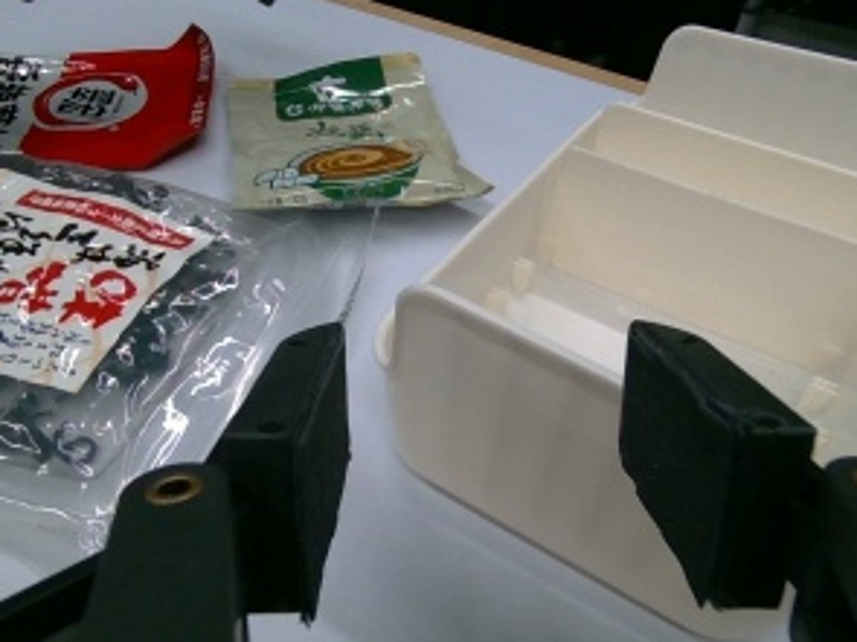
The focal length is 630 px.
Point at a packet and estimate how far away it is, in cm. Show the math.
Position in the image: (335, 129)
Endpoints: (229, 141), (443, 127)
Apparent span = √((443 - 229)² + (141 - 127)²) = 214 px
True span ≈ 13.0 cm
Distance = focal length × true span / apparent span = 630 × 13.0 / 214 = 38.3 cm
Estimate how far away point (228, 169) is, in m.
0.35
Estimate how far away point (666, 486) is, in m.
0.09
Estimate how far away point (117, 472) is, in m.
0.21
